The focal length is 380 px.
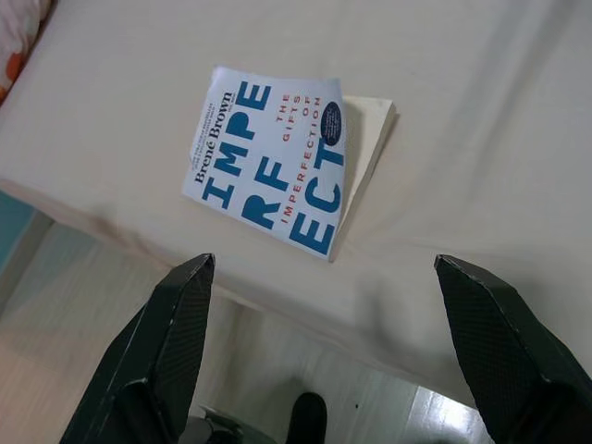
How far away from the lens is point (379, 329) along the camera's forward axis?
0.886 feet

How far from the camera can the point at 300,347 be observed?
30.28 inches

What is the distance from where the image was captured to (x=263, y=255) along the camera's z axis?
1.083ft

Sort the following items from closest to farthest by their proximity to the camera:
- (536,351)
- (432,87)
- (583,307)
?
(536,351) → (583,307) → (432,87)

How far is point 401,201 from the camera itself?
0.287 meters

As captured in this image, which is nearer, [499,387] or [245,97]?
[499,387]

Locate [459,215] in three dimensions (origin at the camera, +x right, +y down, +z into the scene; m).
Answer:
(0.116, -0.002, 0.264)

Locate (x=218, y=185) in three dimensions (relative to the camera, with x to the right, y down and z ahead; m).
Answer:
(-0.077, -0.032, 0.377)

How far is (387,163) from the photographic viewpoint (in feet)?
0.998

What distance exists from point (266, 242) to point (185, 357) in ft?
0.822

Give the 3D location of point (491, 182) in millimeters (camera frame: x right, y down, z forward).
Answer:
(139, -24, 263)

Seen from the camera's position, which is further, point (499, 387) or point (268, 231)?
point (268, 231)

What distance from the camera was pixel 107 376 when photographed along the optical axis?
2.61 inches

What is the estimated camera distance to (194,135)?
0.432 m

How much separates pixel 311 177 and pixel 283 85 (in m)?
0.106

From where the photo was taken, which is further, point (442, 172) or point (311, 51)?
point (311, 51)

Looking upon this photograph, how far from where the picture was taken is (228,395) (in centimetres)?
82.0

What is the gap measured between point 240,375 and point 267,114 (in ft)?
2.116

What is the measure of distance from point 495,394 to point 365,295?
0.198 metres

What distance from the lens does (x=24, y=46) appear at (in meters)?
0.748

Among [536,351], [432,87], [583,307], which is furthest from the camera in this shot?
[432,87]

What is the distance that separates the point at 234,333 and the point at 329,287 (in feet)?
2.023

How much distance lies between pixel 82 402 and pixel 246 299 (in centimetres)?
29.3
